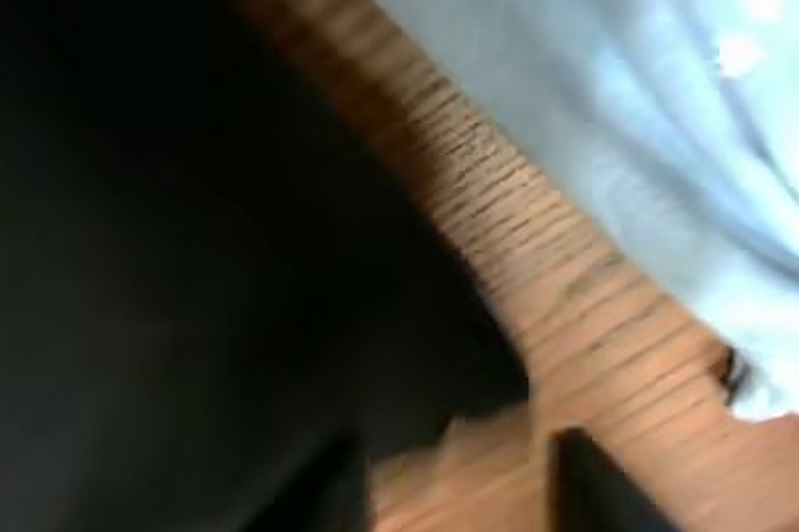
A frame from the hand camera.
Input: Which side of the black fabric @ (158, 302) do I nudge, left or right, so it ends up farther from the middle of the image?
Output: Right
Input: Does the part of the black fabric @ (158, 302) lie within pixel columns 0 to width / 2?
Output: Yes
